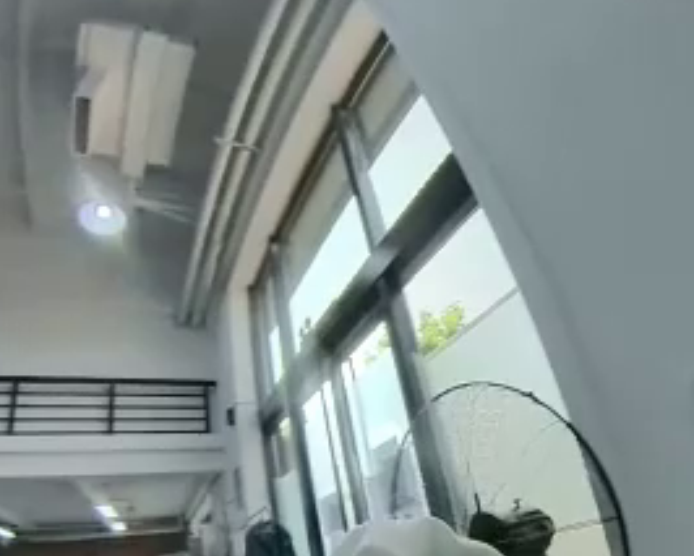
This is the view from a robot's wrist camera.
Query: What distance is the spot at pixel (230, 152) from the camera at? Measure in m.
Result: 4.216 m
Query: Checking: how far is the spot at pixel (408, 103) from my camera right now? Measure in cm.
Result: 288.7 cm
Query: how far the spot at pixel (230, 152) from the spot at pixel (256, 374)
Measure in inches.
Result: 98.4 in
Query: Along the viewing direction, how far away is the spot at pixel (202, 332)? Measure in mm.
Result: 5963 mm
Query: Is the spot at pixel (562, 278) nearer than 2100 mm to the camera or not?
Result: Yes
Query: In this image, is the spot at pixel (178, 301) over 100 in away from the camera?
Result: Yes
